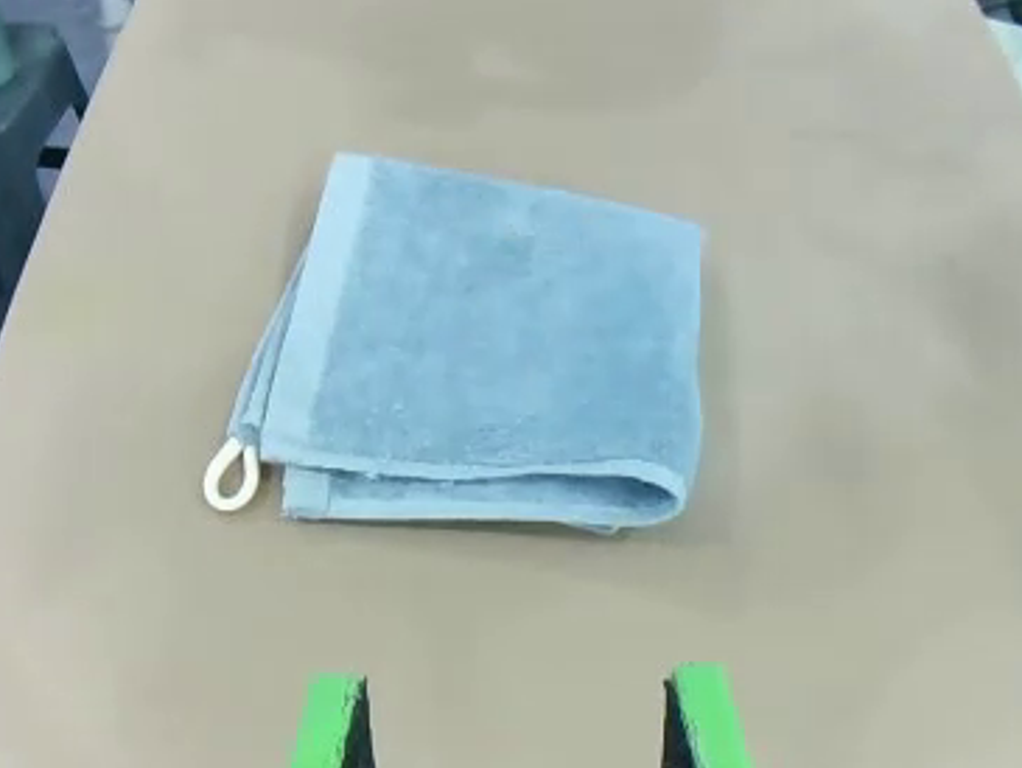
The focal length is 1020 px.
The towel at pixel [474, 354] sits 450 millimetres from the camera.
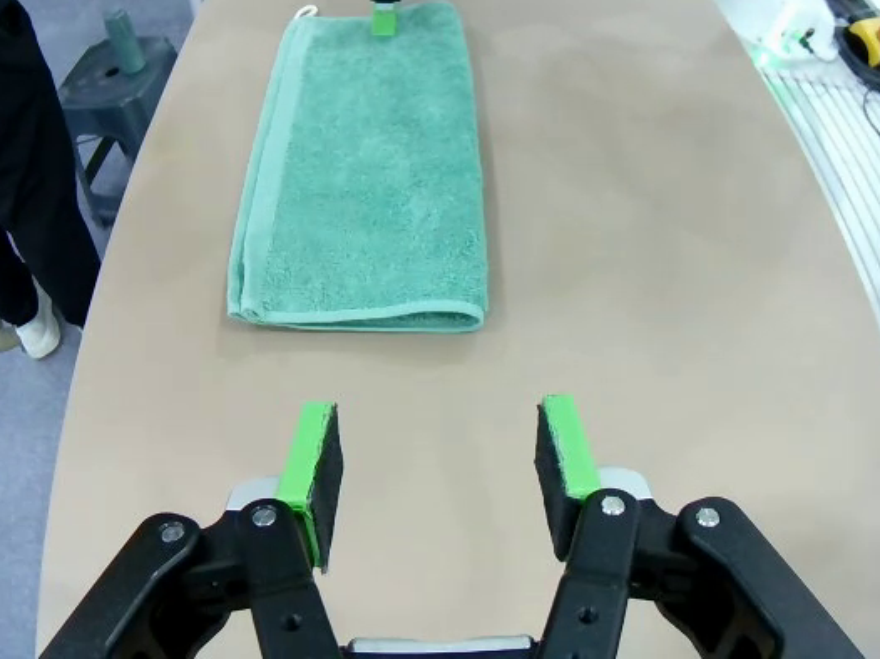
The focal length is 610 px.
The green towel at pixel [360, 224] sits 417 millimetres from the camera.
